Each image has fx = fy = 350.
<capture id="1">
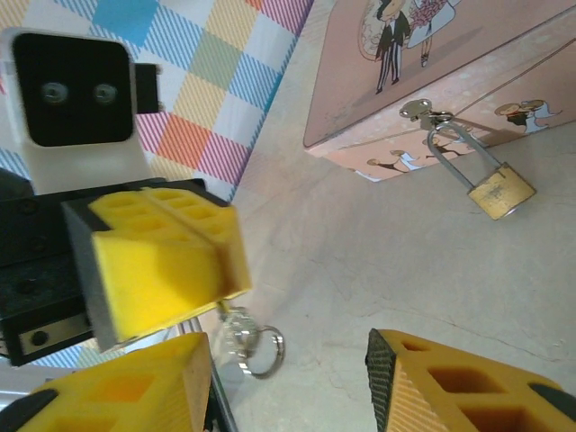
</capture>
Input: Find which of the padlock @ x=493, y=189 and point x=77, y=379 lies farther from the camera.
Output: The padlock @ x=493, y=189.
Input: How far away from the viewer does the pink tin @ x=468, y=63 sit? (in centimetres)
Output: About 18.8 cm.
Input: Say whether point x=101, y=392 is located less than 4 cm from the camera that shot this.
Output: No.
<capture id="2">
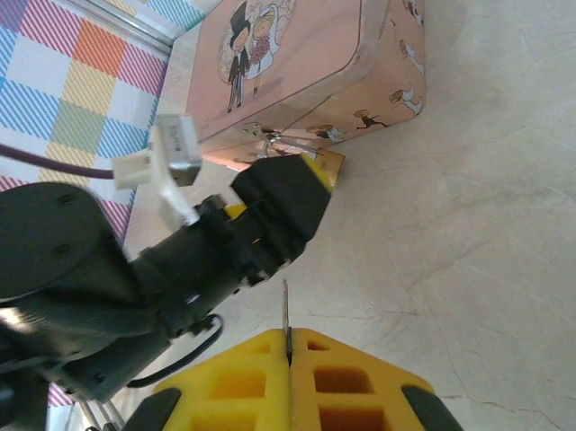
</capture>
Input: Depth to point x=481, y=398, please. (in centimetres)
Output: About 20.6 cm.
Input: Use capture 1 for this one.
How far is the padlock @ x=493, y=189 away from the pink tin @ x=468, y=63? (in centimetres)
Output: About 8.1 cm.
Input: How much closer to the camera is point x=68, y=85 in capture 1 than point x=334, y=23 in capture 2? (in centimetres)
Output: 10.8 cm.
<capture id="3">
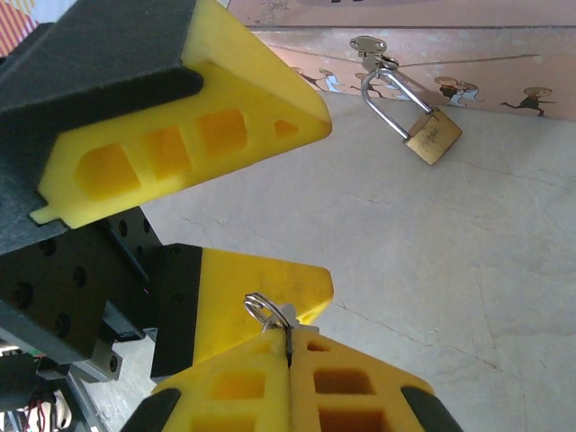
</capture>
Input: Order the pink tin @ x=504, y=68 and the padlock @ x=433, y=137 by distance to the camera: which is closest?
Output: The pink tin.
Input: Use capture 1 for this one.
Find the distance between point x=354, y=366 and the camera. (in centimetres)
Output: About 30.4 cm.
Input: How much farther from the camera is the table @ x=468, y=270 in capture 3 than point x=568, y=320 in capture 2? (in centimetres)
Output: 3.4 cm.
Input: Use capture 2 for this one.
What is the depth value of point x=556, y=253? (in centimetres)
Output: About 19.5 cm.
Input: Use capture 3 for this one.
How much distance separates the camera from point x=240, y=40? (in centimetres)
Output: About 7.3 cm.
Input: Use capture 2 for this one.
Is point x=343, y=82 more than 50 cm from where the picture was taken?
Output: No.
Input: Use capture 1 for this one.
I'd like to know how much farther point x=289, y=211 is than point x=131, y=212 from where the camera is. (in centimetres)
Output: About 37.4 cm.
